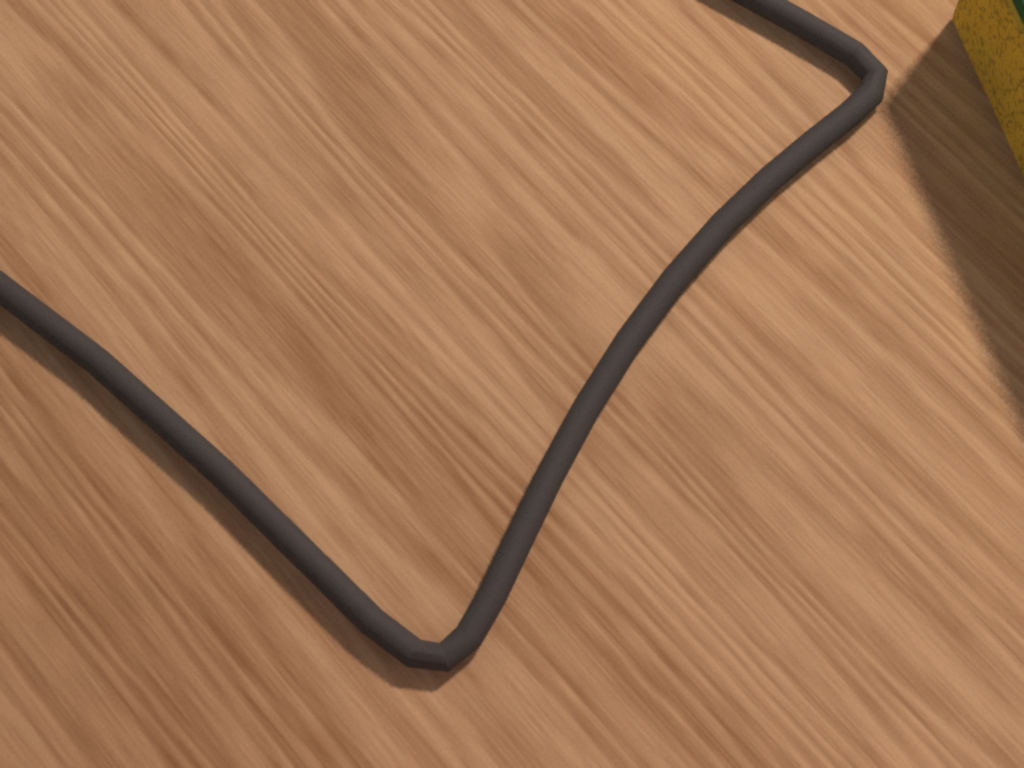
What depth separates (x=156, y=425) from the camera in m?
0.409

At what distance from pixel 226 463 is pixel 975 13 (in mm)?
198

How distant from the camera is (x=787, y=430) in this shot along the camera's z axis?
16.37 inches

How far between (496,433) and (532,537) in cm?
2.7

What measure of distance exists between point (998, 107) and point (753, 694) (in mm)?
150

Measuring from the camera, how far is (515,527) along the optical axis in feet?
1.313

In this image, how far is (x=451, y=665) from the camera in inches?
15.33

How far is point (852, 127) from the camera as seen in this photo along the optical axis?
0.443 metres

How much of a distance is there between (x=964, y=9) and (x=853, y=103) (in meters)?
0.036

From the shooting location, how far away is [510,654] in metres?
0.395

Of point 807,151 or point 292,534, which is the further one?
point 807,151

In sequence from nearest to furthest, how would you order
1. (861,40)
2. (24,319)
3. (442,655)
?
(442,655), (24,319), (861,40)

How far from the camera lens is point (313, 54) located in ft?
1.489

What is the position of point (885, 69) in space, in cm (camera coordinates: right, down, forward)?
(8.6, -7.2, 44.8)

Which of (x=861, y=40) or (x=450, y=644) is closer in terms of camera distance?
(x=450, y=644)

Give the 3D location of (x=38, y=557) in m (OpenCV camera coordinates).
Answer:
(-0.098, 0.036, 0.403)

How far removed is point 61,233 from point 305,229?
54 mm

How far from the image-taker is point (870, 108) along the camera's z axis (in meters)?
0.444

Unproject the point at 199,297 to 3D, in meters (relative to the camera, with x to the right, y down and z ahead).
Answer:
(-0.069, -0.019, 0.428)

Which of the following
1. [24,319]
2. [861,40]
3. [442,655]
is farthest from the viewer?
[861,40]

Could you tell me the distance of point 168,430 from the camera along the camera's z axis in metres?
0.408

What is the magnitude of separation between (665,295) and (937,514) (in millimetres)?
74

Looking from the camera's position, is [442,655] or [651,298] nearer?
[442,655]
